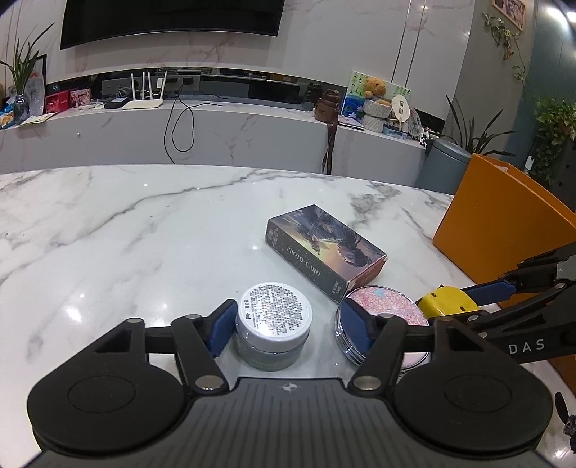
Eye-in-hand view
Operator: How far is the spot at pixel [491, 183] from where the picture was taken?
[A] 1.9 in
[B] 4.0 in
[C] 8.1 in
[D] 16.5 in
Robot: C
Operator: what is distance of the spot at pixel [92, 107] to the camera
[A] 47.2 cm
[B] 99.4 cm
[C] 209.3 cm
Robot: B
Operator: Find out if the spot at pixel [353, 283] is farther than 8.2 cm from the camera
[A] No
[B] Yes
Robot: B
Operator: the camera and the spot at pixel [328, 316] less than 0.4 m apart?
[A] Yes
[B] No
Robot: A
